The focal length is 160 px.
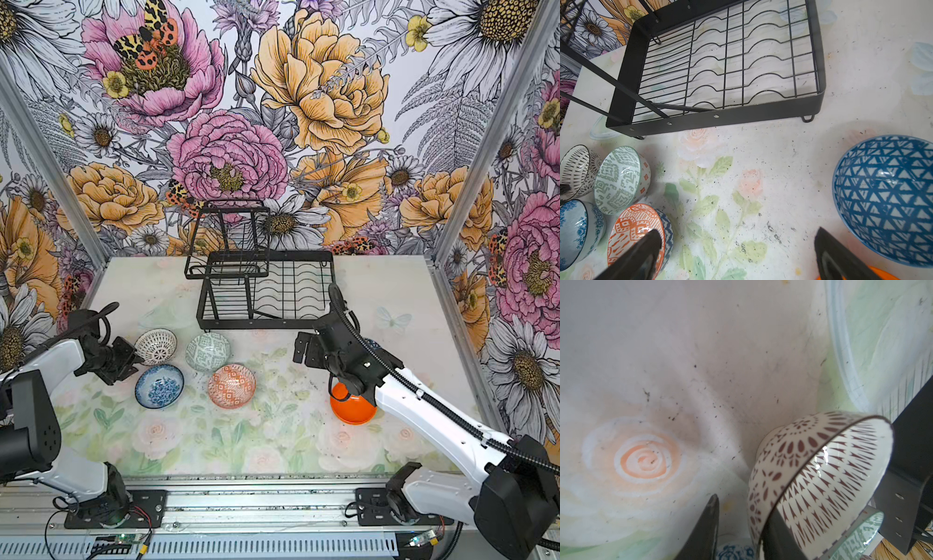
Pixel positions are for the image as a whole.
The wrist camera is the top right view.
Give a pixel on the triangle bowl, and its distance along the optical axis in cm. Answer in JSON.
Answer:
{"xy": [902, 198], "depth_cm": 19.6}

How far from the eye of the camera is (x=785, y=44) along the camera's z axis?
0.314 meters

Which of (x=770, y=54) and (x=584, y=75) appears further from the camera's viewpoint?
(x=584, y=75)

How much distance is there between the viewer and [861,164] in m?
0.212

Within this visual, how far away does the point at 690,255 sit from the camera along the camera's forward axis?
252mm

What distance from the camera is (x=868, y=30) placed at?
287mm

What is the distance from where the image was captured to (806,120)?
0.871 feet

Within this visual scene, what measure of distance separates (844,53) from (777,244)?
0.311m

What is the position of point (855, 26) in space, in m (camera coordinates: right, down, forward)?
(0.188, -0.184, 0.297)

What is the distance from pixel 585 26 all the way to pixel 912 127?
83.4 centimetres

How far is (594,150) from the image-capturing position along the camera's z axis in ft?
1.325

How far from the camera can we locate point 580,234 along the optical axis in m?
0.309

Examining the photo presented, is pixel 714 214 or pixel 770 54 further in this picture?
pixel 770 54

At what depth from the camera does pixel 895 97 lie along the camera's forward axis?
0.244 m

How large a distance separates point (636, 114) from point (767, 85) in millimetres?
333

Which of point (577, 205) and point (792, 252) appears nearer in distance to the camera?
point (792, 252)

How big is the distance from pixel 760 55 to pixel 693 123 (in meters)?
0.183

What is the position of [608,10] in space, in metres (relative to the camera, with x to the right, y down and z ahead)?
(-0.393, -0.345, 0.440)
